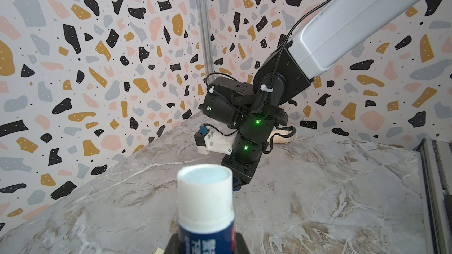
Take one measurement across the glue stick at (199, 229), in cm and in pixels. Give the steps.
True size ≈ 2.3 cm
Edges: (178, 229), (233, 229)
Size in pixels = 233 - 178 = 55 px
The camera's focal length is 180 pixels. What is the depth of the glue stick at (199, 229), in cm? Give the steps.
Depth = focal length × true size / size in pixels = 180 × 2.3 / 55 = 7.5 cm
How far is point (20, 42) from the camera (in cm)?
38.2
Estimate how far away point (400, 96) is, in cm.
48.4
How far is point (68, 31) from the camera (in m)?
0.435
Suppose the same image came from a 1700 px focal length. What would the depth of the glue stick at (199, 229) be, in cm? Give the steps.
Depth = focal length × true size / size in pixels = 1700 × 2.3 / 55 = 71.1 cm
